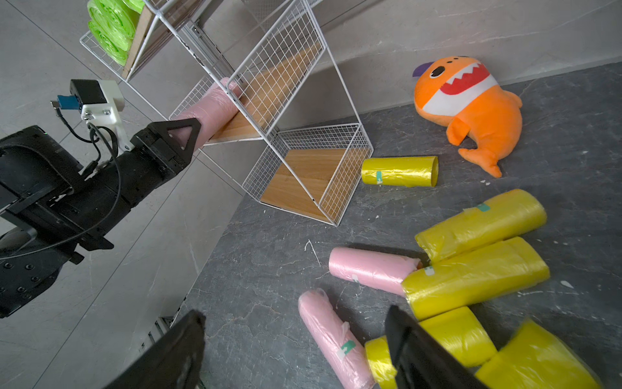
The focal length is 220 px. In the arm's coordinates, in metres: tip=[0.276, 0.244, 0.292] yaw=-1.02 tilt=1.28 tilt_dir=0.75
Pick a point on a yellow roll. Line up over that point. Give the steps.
Yellow roll: pixel (512, 214)
Going straight down, the gripper lands at: (426, 383)
Error right in the picture ≈ 0.160 m
Error up in the picture ≈ 0.141 m
Picture right, in the arm's axes = (cos(yaw), sin(yaw)) = (cos(-1.02), sin(-1.02)) = (0.523, -0.852)
Picture up, in the arm's axes = (-sin(yaw), cos(yaw)) = (0.852, 0.523)
Move = error right × picture right + error up × picture up = 0.160 × (0.523, -0.852) + 0.141 × (0.852, 0.523) = (0.204, -0.063) m
Goal = tip + move = (0.276, 0.244) + (0.204, -0.063) = (0.480, 0.181) m
Distance to move = √(0.204² + (-0.063)²) = 0.214 m
Lined up before moving (within 0.02 m)? 0.214 ≥ 0.02, so no
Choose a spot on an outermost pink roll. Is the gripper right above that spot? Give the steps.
Outermost pink roll: pixel (342, 349)
Going straight down, the gripper lands at: (426, 383)
Error right in the picture ≈ -0.085 m
Error up in the picture ≈ 0.033 m
Picture right, in the arm's axes = (cos(yaw), sin(yaw)) = (cos(-1.02), sin(-1.02)) = (0.523, -0.852)
Picture up, in the arm's axes = (-sin(yaw), cos(yaw)) = (0.852, 0.523)
Move = error right × picture right + error up × picture up = -0.085 × (0.523, -0.852) + 0.033 × (0.852, 0.523) = (-0.016, 0.090) m
Goal = tip + move = (0.276, 0.244) + (-0.016, 0.090) = (0.260, 0.334) m
Distance to move = √((-0.016)² + 0.090²) = 0.091 m
Lined up (within 0.02 m)? 0.091 ≥ 0.02, so no
